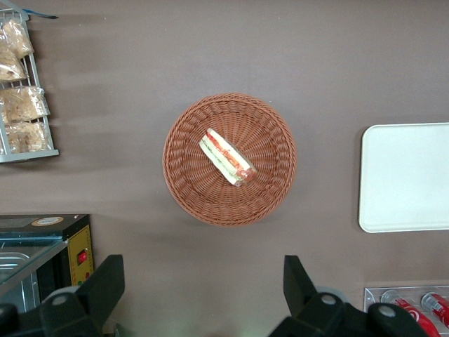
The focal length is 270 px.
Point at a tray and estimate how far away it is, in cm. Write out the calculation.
Location: (404, 175)
Edges: (404, 124), (404, 230)
Apparent size = 230 - 124 = 106 px
Physical size ~ 25.8 cm
Distance = focal length * physical size / apparent size = 270 * 25.8 / 106 = 65.7 cm
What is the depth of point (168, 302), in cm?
68.1
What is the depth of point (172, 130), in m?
0.559
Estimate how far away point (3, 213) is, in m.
0.580
